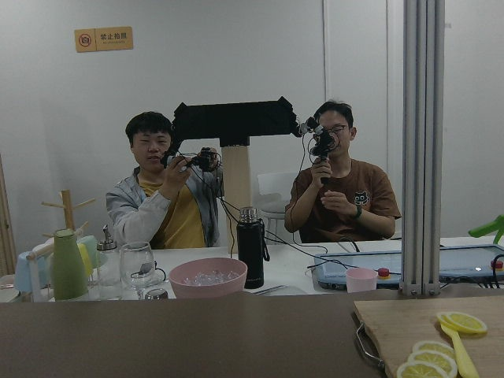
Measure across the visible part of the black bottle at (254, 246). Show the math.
Actual size ≈ 7.8 cm
Opposite edges: (238, 249), (265, 245)
Size in pixels = √((265 - 238)² + (249 - 245)²) = 27 px
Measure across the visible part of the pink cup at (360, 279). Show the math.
Actual size ≈ 6.8 cm
Opposite edges: (347, 280), (376, 278)
Size in pixels = √((376 - 347)² + (280 - 278)²) = 29 px
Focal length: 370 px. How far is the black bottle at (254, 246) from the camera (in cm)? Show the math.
Depth = focal length · actual size / size in pixels = 370 · 7.8 / 27 = 106.9 cm
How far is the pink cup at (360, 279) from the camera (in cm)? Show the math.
Depth = focal length · actual size / size in pixels = 370 · 6.8 / 29 = 86.8 cm
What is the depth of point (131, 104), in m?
2.610
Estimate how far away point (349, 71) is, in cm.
250.4
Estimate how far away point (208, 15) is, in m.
2.508
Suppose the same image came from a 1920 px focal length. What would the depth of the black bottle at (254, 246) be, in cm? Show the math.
Depth = focal length · actual size / size in pixels = 1920 · 7.8 / 27 = 554.7 cm
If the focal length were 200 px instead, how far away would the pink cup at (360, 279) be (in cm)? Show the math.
Depth = focal length · actual size / size in pixels = 200 · 6.8 / 29 = 46.9 cm
